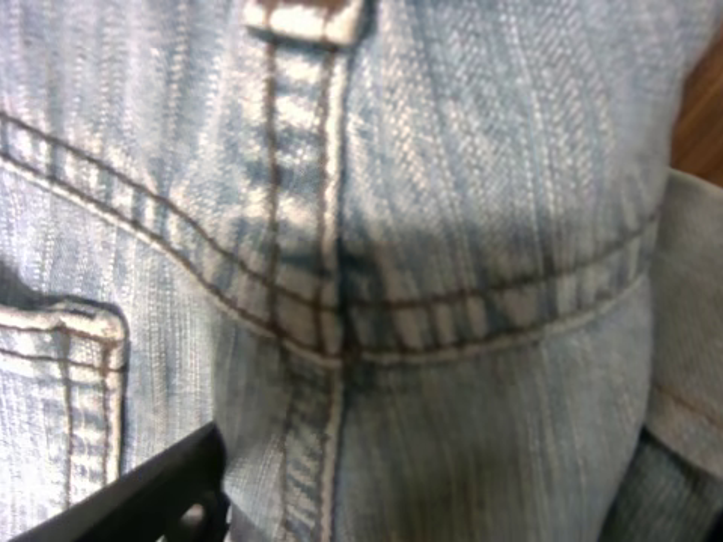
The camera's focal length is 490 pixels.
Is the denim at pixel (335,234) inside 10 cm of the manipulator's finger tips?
Yep.
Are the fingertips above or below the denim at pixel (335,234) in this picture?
Below.
